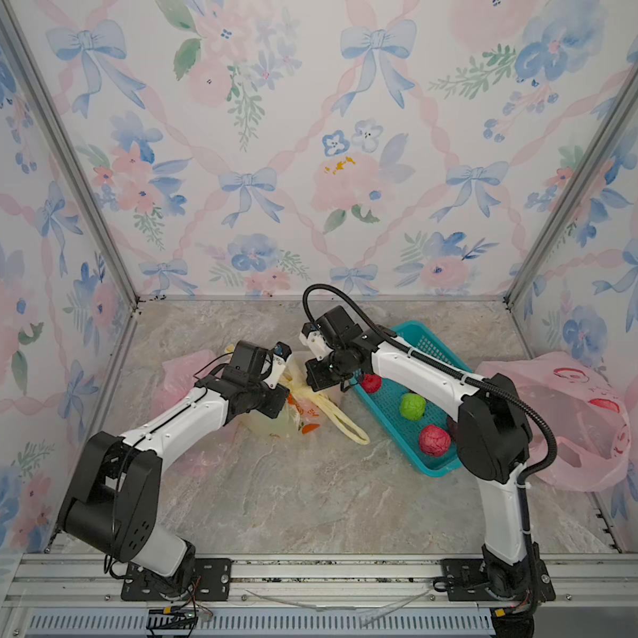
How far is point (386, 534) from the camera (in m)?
0.81
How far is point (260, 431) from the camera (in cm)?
96.0
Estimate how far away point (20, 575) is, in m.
0.77
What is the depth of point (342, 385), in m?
0.82
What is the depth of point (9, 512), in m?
0.74
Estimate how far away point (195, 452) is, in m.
0.89
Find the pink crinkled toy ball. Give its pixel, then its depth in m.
(434, 440), 0.876 m
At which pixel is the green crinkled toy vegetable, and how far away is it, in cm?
(413, 406), 93.2 cm
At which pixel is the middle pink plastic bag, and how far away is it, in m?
(177, 374), 0.856 m
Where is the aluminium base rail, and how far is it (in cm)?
(287, 589), 75.3 cm
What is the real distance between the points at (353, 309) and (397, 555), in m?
0.50
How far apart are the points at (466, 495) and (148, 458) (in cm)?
70.9
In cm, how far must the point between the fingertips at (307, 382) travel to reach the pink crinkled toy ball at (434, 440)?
31.0
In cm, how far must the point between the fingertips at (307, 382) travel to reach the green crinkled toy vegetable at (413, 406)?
25.5
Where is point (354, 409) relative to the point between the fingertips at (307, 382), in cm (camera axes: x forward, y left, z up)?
6.5, -12.0, -7.6
